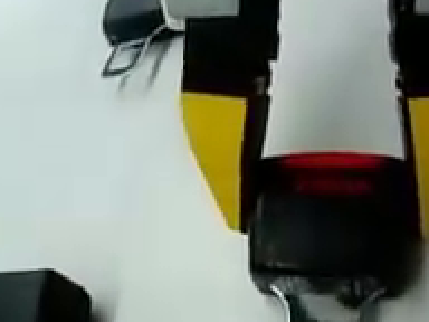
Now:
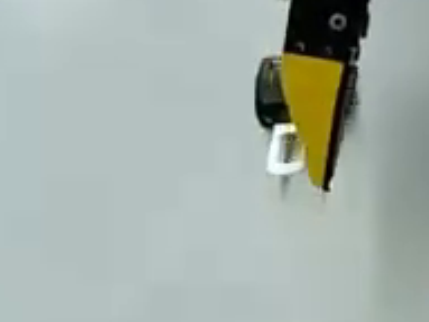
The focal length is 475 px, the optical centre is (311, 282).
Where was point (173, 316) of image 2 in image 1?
[4, 223]
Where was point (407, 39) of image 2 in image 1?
out of view
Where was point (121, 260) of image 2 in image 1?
out of view
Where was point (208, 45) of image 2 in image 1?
out of view
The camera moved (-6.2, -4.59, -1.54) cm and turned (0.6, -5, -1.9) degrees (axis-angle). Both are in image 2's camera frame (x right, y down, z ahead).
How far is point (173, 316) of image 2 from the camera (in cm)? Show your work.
In image 1: (4, 223)
Lens distortion: too large to triangulate
Depth by eye ≈ 21.6 cm
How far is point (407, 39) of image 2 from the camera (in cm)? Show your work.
In image 1: out of view, so can't triangulate
Depth by eye ≈ 28.0 cm
